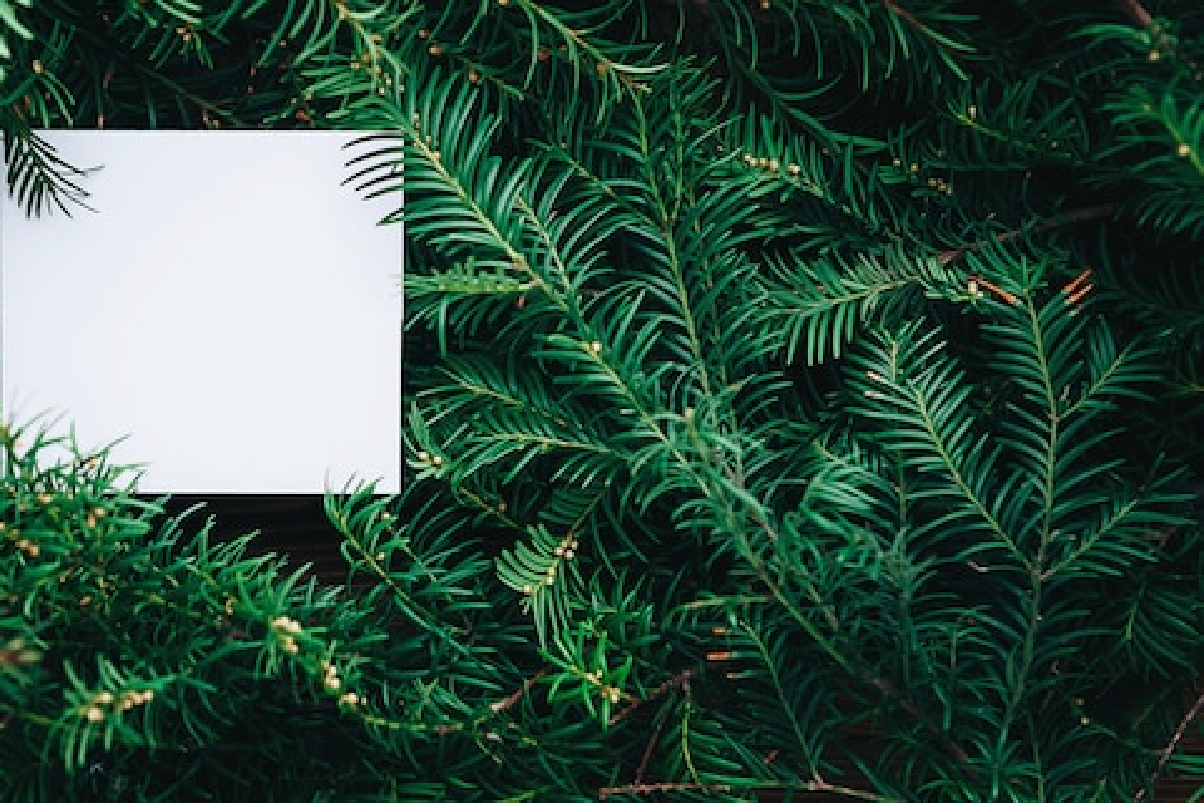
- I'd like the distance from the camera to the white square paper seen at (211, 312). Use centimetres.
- The camera is 53 centimetres from the white square paper seen at (211, 312).
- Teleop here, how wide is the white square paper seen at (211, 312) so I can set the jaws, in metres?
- Approximately 0.10 metres.
